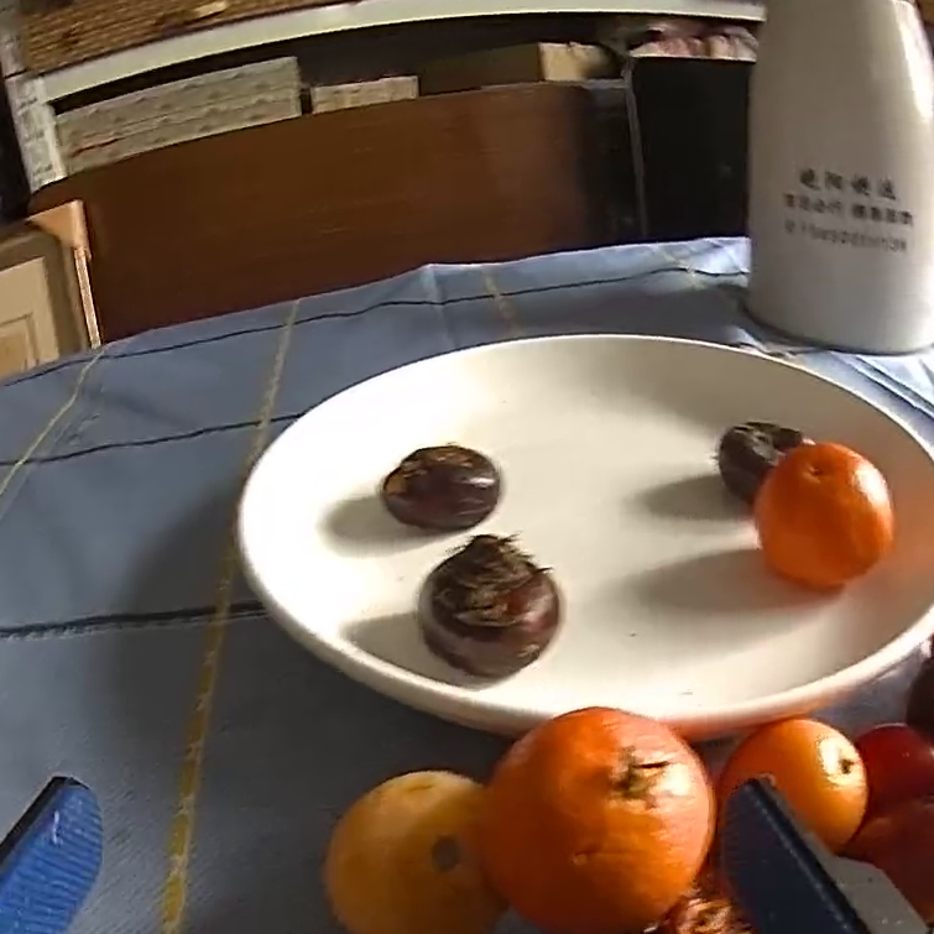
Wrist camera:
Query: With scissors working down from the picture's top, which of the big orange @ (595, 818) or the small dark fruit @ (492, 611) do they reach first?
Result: the small dark fruit
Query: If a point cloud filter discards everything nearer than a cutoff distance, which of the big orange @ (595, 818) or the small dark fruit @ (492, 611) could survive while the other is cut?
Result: the small dark fruit
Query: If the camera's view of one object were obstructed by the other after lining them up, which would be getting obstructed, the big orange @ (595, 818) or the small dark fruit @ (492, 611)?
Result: the small dark fruit
